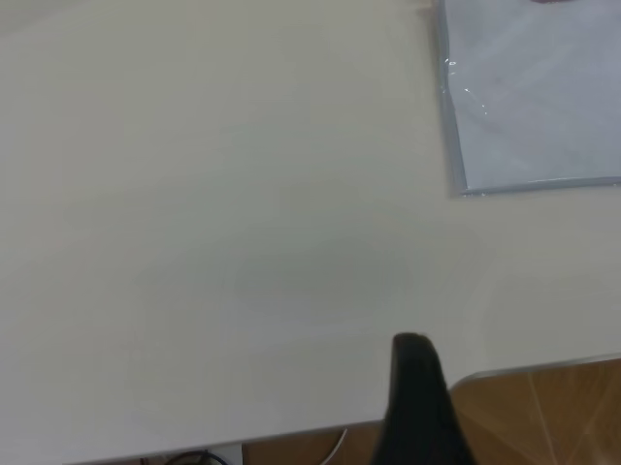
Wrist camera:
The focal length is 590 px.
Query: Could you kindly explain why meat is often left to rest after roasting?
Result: Resting lets the juices settle back through the meat, so less is lost when it is cut.
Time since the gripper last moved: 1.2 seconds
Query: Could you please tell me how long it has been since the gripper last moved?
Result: It has been 1.2 seconds since the gripper last moved.
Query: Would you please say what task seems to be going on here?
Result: The task isn't clear, as the gripper is just held above a mostly empty surface and isn't visibly holding anything.
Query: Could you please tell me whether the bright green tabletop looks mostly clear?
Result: The tabletop is actually white rather than green, and the part in view is mostly clear.
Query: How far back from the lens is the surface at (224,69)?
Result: 23.4 inches
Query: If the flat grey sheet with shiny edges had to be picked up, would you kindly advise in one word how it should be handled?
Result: Gently
